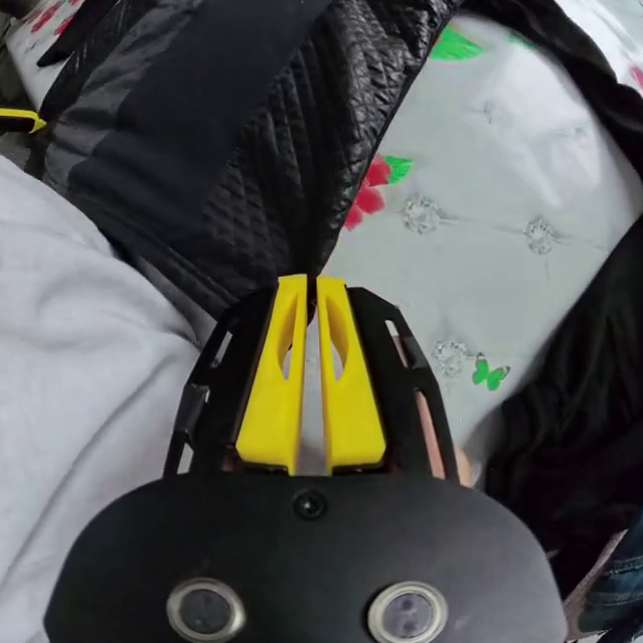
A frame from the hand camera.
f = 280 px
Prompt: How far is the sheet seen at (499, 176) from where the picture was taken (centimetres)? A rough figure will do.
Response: It's roughly 25 centimetres from the lens.

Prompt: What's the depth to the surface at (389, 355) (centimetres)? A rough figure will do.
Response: I'd say 8 centimetres.

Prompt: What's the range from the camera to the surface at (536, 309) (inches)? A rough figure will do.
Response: 10 inches.

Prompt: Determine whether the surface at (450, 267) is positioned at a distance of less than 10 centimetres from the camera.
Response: No.

